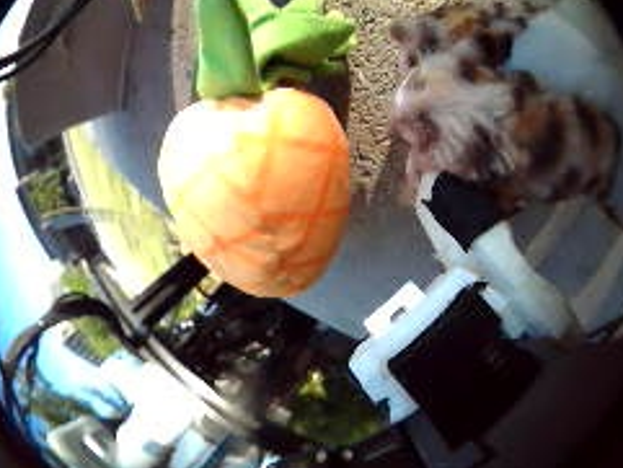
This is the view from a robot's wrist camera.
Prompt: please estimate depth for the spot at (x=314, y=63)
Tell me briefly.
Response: 53 mm from the camera.

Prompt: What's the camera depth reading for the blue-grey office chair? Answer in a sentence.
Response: I can't tell, because I don't see any blue-grey office chair.

